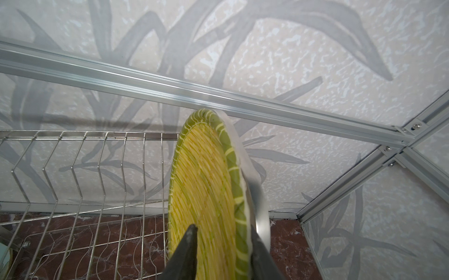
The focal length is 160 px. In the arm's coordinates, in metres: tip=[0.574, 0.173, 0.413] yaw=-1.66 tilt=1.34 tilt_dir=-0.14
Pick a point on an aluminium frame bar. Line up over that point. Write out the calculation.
Aluminium frame bar: pixel (237, 101)
Spot straight below the gripper: (216, 231)
Error right in the picture ≈ 0.037 m
Error up in the picture ≈ 0.191 m
Picture right, in the arm's axes = (cos(yaw), sin(yaw)) = (cos(-1.66), sin(-1.66)) = (-0.089, -0.996)
Picture up, in the arm's axes = (-sin(yaw), cos(yaw)) = (0.996, -0.089)
Move = error right × picture right + error up × picture up = 0.037 × (-0.089, -0.996) + 0.191 × (0.996, -0.089) = (0.187, -0.054) m
Goal = tip + move = (0.574, 0.173) + (0.187, -0.054) = (0.761, 0.119) m
Length of the move = √(0.187² + (-0.054)²) = 0.195 m
Lined up before the move (within 0.02 m)? 0.195 ≥ 0.02, so no
